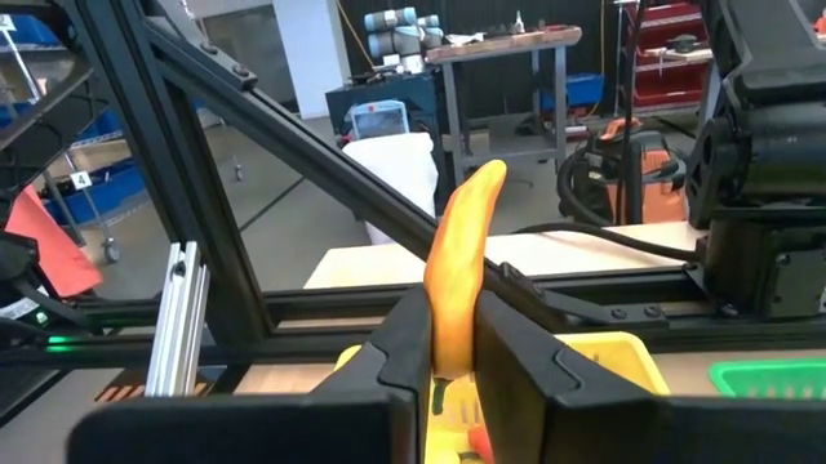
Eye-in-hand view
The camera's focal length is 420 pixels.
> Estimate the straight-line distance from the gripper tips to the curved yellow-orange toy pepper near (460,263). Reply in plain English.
The gap from the gripper tips to the curved yellow-orange toy pepper near (460,263) is around 1.5 centimetres.
